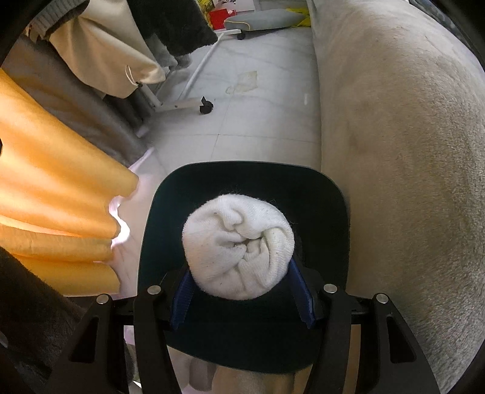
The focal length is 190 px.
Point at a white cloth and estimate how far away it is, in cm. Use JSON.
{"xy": [238, 241], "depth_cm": 10.0}
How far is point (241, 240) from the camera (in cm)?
10.0
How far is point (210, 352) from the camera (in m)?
0.157
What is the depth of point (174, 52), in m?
0.307
